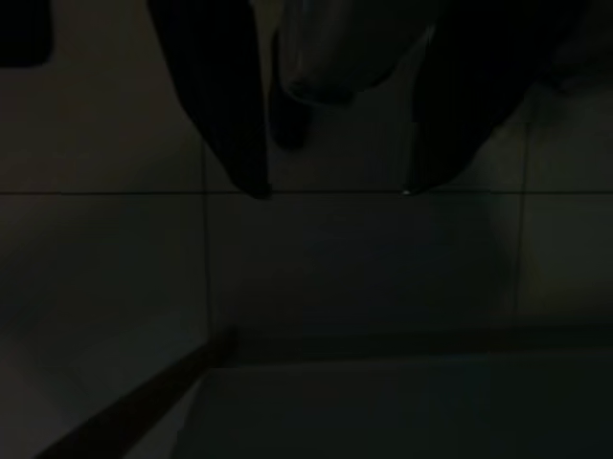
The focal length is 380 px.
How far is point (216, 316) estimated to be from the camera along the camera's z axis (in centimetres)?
66.6

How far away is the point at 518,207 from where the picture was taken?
694 mm

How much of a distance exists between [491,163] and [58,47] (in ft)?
2.456

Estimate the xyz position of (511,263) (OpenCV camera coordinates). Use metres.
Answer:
(0.391, 0.050, 0.713)

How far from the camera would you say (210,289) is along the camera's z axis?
2.160 ft

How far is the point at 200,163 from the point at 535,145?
594mm

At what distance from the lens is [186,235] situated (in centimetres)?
64.1

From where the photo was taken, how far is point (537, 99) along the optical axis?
2.183ft

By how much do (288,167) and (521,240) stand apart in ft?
1.499

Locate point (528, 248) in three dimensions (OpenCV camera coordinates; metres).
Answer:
(0.422, 0.020, 0.712)

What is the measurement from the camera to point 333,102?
1.075 ft

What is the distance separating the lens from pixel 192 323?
2.167 ft

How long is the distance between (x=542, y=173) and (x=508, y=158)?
0.076 meters

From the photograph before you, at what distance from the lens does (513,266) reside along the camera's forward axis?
0.715 meters

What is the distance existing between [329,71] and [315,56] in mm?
16

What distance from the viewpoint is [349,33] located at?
197mm

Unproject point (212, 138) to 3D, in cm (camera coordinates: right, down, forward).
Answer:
(-2.1, -2.2, 8.4)
